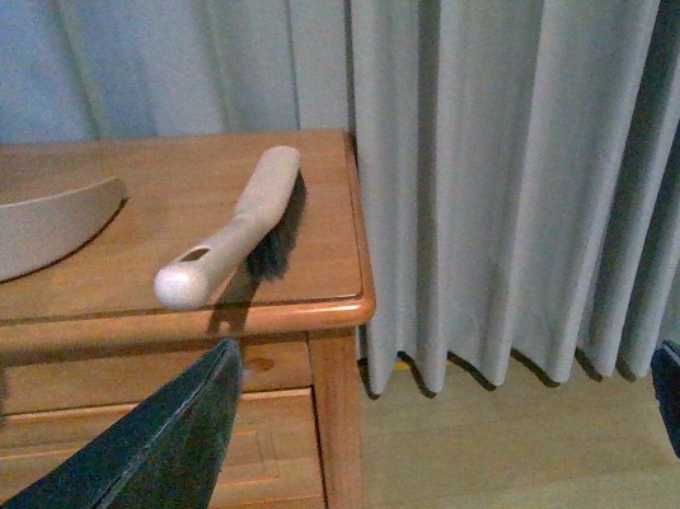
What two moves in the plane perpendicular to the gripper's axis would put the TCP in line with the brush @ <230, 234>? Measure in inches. 4.6 in to the left, 3.3 in down.
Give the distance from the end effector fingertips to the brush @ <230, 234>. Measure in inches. 9.8 in.
